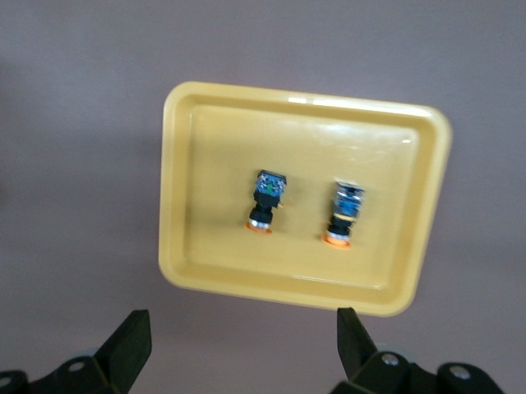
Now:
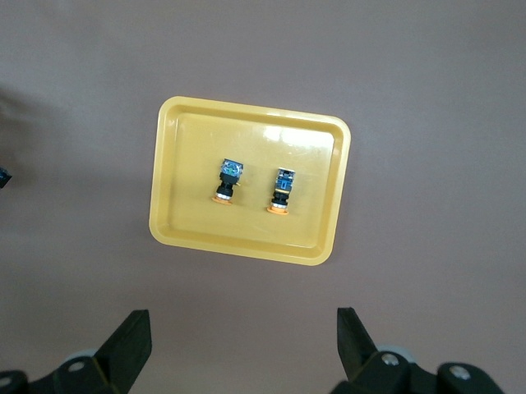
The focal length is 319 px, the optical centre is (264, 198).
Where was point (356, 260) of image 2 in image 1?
[442, 305]
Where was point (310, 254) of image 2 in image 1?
[379, 299]
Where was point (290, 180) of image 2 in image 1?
[356, 202]
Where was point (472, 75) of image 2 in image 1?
out of view
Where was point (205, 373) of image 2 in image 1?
out of view
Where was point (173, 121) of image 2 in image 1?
[185, 117]
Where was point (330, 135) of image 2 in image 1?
[414, 131]
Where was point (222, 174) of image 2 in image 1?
[257, 193]
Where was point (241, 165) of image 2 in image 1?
[283, 179]
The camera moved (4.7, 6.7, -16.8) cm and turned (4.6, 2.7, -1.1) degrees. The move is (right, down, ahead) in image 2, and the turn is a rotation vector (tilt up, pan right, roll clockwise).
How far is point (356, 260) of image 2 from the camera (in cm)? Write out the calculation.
Match in image 1: (442, 305)
Lens distortion: small
Corrected for the turn = (442, 305) rotated by (-4.6, -2.7, 1.1) degrees = (426, 335)
Disparity in y = 335 - 260 = 75 px
Pixels from centre = 335 - 198 = 137 px
Depth = (focal length * move down - pixels from centre * move ahead) / disparity = (319 * 6.7 - 137 * (-16.8)) / 75 = (2137.3 - (-2301.6)) / 75 = 4438.9 / 75 = 59.2 cm
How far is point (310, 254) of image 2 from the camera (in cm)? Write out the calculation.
Match in image 1: (379, 299)
Lens distortion: small
Corrected for the turn = (379, 299) rotated by (-4.6, -2.7, 1.1) degrees = (363, 328)
Disparity in y = 328 - 254 = 74 px
Pixels from centre = 328 - 198 = 130 px
Depth = (focal length * move down - pixels from centre * move ahead) / disparity = (319 * 6.7 - 130 * (-16.8)) / 74 = (2137.3 - (-2184)) / 74 = 4321.3 / 74 = 58.4 cm
